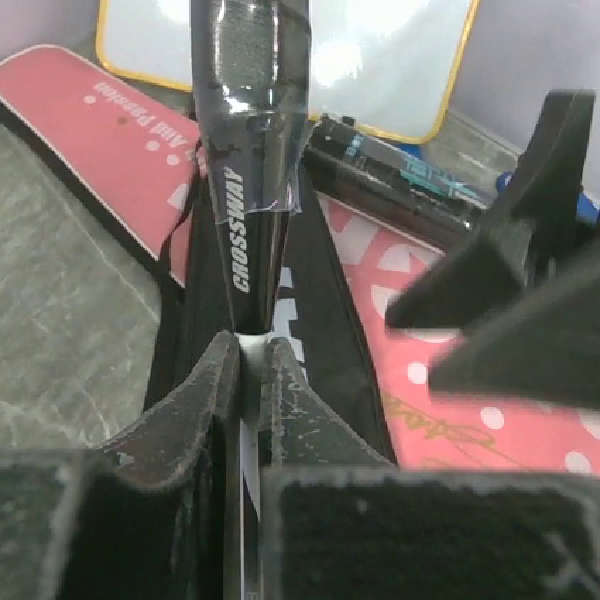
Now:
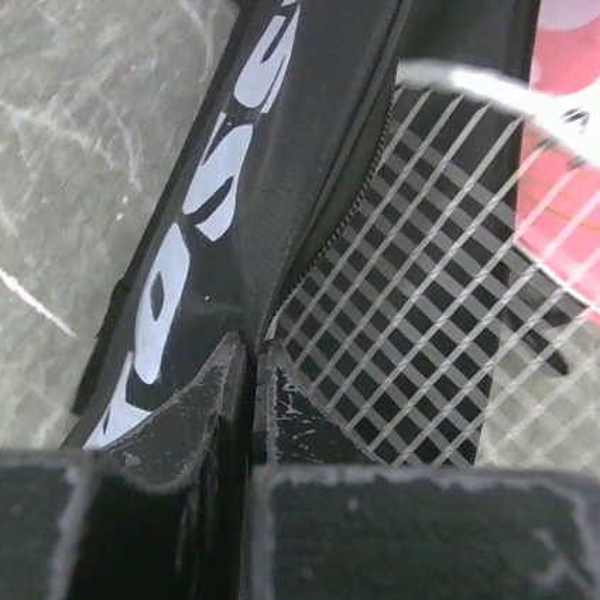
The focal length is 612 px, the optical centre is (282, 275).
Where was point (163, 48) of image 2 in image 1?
[136, 352]
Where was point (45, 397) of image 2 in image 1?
out of view
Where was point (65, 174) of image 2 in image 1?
hidden
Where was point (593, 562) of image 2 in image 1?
on the gripper
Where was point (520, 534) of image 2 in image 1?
on the gripper
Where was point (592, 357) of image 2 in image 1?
out of view
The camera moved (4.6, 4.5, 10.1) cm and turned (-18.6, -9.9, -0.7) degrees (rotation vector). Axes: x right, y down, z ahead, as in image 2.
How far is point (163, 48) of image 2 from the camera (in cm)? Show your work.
In image 1: (136, 352)
Lens distortion: small
Without the rotation = (136, 352) rotated by (18.6, 9.9, 0.7) degrees = (244, 150)
Parallax in y = 150 − 48 = 102 px
Pixels from centre = 150 − 275 = -125 px
Depth = (focal length × move down − pixels from centre × move ahead) / parallax = (612 × 4.5 − (-125) × 10.1) / 102 = (2754 − (-1262.5)) / 102 = 4016.5 / 102 = 39.4 cm
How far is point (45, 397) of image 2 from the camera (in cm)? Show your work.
In image 1: out of view, so can't triangulate
Estimated depth ≈ 33.9 cm
